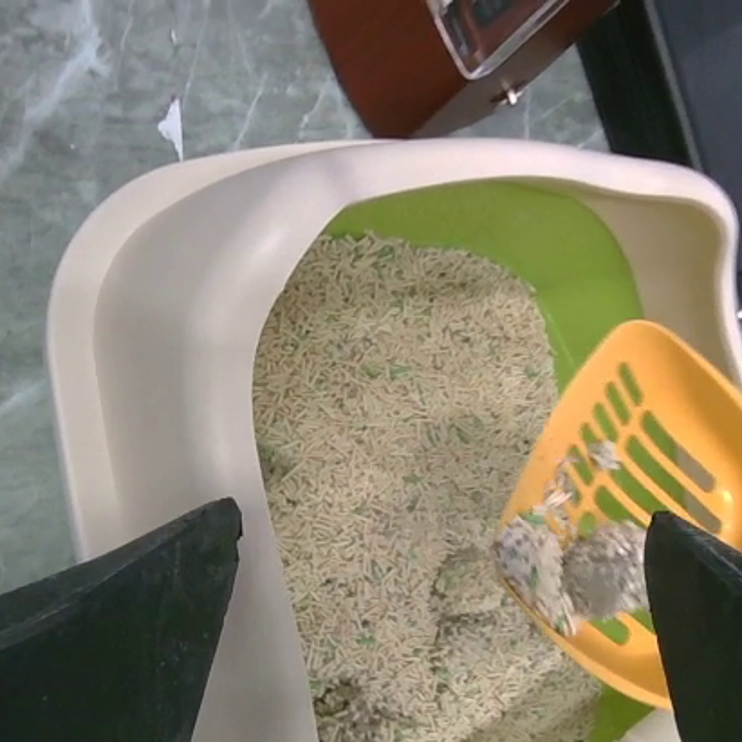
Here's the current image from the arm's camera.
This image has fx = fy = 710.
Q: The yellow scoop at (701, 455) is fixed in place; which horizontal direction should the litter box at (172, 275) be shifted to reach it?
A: right
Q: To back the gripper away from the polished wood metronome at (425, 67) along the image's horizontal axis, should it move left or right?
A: right
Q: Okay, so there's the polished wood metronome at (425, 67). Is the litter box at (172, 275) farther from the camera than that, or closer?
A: closer
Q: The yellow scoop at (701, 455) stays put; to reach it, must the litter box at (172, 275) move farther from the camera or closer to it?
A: farther
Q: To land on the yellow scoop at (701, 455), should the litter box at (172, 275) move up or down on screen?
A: down
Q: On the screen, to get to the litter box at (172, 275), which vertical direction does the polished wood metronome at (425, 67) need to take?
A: down
